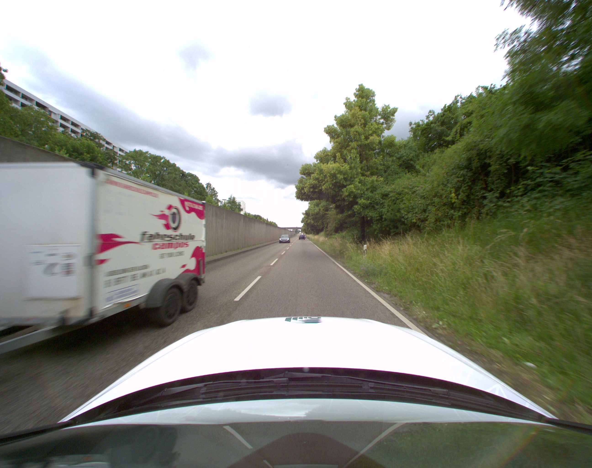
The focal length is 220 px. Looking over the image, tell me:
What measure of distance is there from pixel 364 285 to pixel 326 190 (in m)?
7.84

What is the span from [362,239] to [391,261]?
28.5 ft

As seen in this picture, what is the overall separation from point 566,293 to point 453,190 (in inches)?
249

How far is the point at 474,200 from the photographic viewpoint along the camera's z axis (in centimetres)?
841

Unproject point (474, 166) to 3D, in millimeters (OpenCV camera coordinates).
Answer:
(5813, -2187, 7409)

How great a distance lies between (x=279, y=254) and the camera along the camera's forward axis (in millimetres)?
16938

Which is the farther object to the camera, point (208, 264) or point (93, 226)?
point (208, 264)

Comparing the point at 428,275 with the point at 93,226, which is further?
the point at 428,275

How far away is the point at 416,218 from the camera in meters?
9.50

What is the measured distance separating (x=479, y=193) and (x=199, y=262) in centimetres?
976

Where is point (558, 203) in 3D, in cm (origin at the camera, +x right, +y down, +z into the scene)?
(596, -66, 511)

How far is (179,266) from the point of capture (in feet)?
14.8

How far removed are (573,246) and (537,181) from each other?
11.0 ft

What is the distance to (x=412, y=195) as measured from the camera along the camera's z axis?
9607mm

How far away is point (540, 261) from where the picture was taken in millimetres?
3886

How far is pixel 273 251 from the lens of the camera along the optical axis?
2048 cm

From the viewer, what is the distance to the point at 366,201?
41.2 ft

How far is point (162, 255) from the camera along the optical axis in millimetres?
4000

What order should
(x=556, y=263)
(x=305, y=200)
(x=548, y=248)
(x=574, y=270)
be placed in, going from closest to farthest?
(x=574, y=270) → (x=556, y=263) → (x=548, y=248) → (x=305, y=200)

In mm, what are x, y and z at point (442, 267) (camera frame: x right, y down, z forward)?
(3597, 869, 5576)

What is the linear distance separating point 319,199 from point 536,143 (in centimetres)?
1275

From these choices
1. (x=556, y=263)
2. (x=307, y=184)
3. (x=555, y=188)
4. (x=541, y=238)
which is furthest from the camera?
(x=307, y=184)
